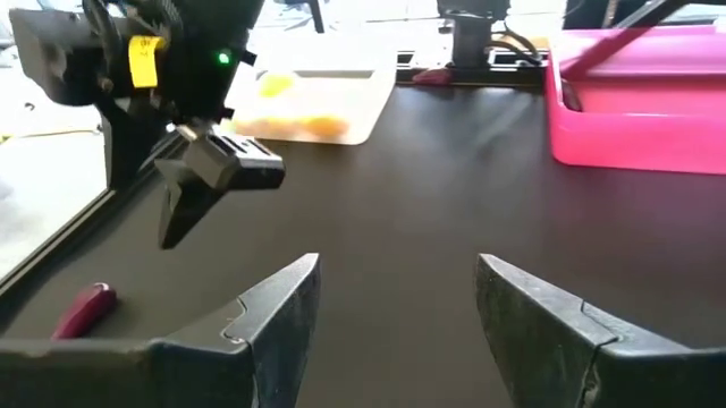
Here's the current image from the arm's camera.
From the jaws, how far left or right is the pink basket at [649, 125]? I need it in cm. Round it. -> right: 24
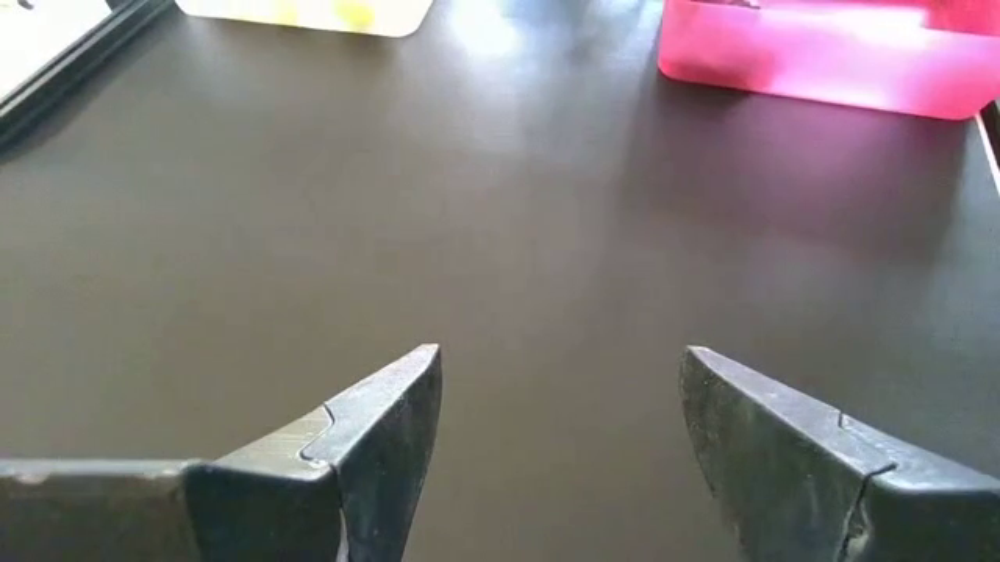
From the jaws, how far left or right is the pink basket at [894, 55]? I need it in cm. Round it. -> right: 26
